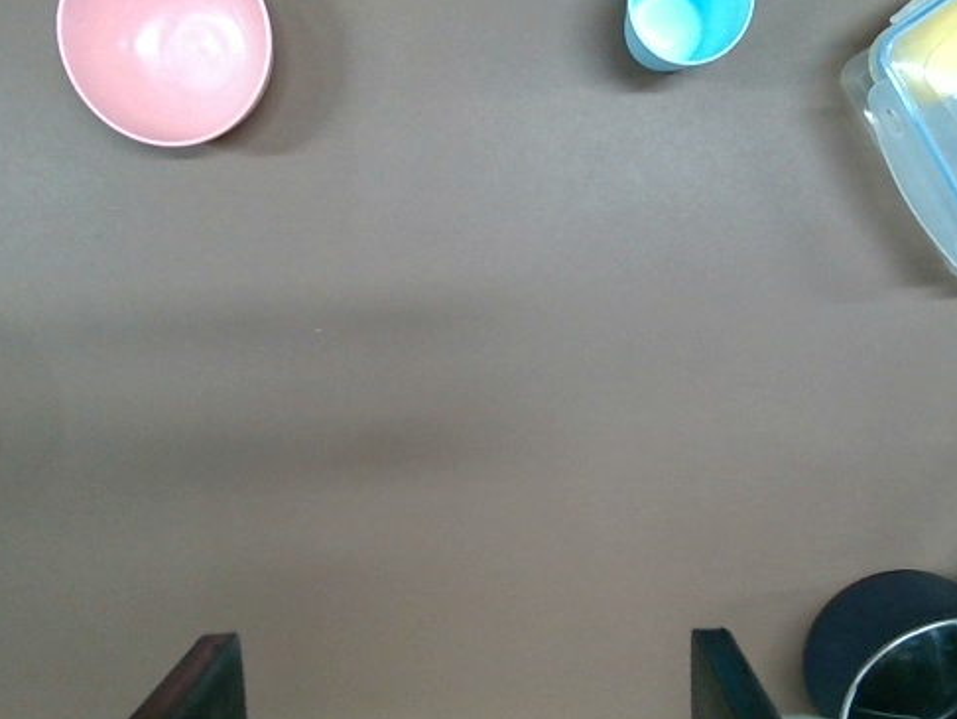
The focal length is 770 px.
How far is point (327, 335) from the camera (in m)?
0.573
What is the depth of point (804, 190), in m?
0.560
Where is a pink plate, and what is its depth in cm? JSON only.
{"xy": [164, 24], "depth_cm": 51.8}
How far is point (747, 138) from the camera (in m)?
0.553
